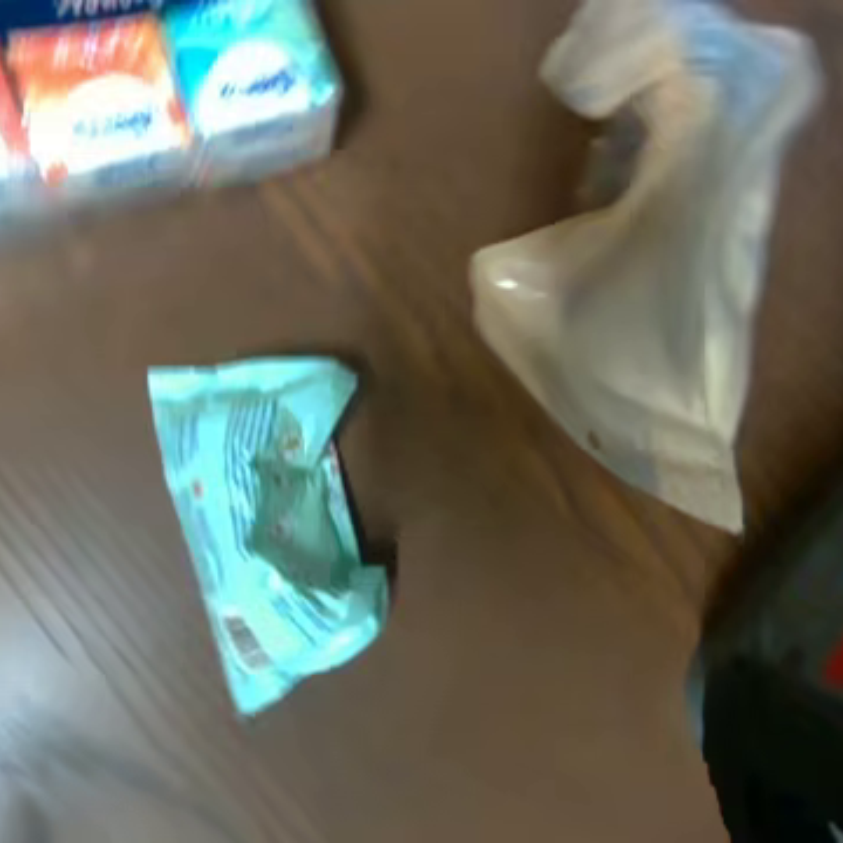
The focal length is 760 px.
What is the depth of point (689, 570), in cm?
32.1
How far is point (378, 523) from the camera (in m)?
0.31
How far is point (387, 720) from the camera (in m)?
0.30
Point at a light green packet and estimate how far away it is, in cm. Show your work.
Position in the image: (244, 413)
Edges: (248, 361), (299, 680)
Span in the image = √((299 - 248)² + (680 - 361)²) = 323 px
Real span ≈ 12.0 cm
Depth = focal length × real span / span in the image = 760 × 12.0 / 323 = 28.2 cm
